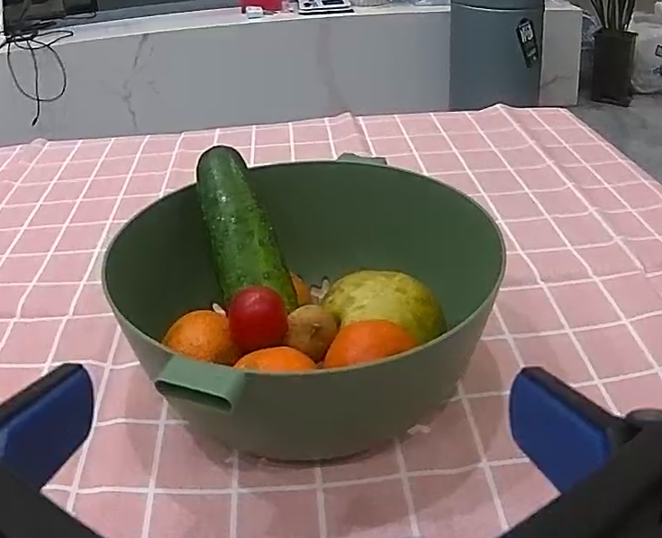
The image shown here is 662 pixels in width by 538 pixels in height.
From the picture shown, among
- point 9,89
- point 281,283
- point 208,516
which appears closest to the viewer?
point 208,516

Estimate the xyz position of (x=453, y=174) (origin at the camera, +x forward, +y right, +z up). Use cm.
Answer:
(57.2, 10.6, 8.0)

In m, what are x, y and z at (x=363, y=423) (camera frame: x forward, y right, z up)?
(0.273, 0.014, -0.063)

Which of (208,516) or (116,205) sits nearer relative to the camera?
(208,516)

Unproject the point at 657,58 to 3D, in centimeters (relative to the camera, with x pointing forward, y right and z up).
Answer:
(195.0, 108.1, 66.7)

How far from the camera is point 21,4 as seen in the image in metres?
1.783

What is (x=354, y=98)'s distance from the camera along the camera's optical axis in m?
1.830

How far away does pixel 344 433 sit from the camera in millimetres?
276

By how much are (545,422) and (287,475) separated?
0.205m

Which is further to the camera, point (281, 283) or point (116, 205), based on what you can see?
point (116, 205)

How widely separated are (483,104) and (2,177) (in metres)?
1.312

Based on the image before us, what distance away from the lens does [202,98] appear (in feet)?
5.833

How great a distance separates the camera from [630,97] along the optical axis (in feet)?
6.583

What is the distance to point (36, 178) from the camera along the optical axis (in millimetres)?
607

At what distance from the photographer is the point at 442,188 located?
0.368m

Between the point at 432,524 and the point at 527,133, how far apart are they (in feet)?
1.536

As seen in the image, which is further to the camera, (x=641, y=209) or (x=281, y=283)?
(x=641, y=209)

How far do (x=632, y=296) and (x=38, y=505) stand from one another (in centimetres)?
40.6

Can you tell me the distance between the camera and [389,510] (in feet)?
0.924

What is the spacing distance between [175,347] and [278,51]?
1.569 m

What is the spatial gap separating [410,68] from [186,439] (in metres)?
1.636

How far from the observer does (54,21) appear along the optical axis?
1831 mm

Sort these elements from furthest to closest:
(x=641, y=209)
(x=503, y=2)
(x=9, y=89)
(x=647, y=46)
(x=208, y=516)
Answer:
(x=647, y=46) > (x=9, y=89) > (x=503, y=2) > (x=641, y=209) > (x=208, y=516)
